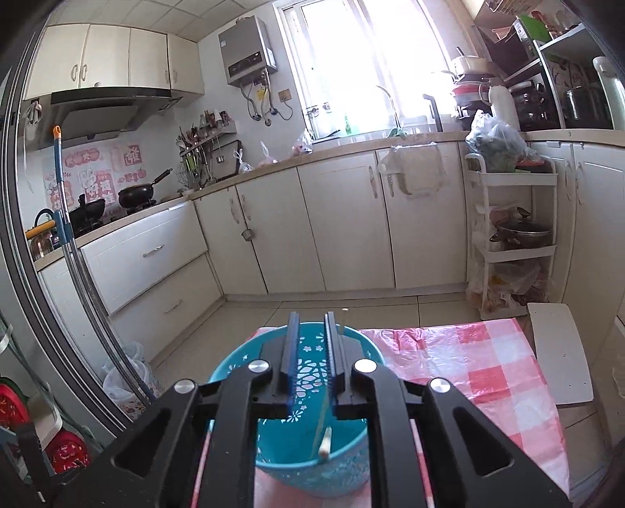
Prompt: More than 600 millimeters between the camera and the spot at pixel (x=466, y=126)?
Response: yes

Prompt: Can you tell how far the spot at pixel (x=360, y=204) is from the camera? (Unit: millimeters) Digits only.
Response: 1043

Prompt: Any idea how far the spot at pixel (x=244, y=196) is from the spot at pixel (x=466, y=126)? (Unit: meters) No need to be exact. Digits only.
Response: 1.34

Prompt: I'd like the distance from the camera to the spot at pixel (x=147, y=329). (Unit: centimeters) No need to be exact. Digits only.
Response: 98

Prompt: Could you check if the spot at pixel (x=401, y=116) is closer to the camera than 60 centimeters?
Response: no

